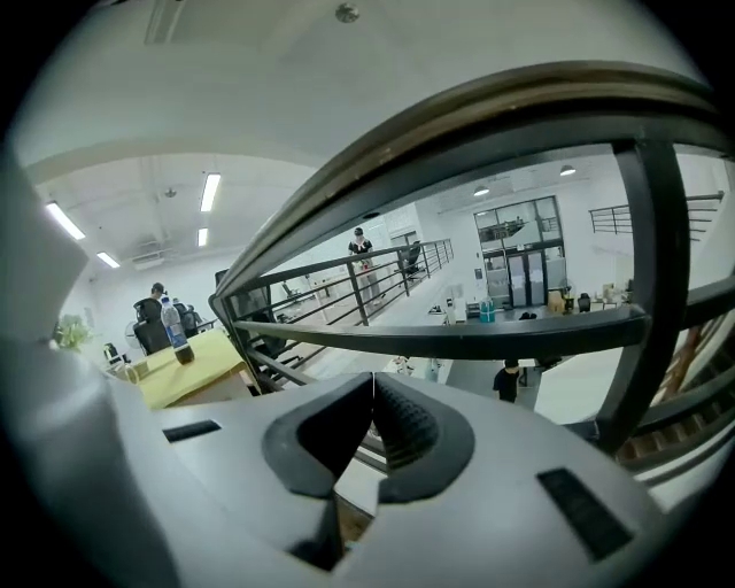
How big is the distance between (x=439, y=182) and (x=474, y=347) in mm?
163

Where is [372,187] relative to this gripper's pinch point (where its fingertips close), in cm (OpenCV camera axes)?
(0.9, -15.5, 5.1)

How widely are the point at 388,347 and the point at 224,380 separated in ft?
1.390

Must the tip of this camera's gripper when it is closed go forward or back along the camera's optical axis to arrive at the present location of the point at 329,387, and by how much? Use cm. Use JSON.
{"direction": "back", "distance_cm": 2.0}

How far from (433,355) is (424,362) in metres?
3.607

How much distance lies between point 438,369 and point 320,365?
3.190 m

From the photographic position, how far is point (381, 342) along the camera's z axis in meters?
0.231

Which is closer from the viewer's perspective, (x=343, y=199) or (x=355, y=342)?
(x=343, y=199)

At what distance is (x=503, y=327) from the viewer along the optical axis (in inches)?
5.86

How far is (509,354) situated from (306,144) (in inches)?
90.11

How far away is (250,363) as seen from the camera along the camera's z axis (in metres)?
0.929

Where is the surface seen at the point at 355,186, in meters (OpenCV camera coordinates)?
(-0.016, -0.108, 0.165)

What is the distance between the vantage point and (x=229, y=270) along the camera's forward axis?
1.829ft

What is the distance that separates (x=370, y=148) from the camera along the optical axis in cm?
14.0

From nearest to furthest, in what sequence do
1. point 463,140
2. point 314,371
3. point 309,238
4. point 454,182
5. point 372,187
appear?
point 463,140 → point 454,182 → point 372,187 → point 309,238 → point 314,371

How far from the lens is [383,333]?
232mm

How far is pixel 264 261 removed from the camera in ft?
1.131

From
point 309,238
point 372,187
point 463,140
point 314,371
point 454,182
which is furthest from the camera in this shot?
point 314,371

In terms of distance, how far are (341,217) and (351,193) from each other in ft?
0.106

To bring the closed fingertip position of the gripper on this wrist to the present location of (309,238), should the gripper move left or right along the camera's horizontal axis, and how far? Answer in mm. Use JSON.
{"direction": "left", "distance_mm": 82}

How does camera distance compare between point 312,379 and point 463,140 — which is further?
point 312,379

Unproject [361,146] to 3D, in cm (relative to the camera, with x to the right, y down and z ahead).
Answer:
(-0.9, -14.3, 14.4)

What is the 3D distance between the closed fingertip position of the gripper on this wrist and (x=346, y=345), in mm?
177

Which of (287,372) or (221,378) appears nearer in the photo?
(221,378)

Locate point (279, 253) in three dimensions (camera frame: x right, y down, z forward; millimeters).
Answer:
(-169, -69, 299)

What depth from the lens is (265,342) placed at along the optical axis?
4.396ft

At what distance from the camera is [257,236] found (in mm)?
319
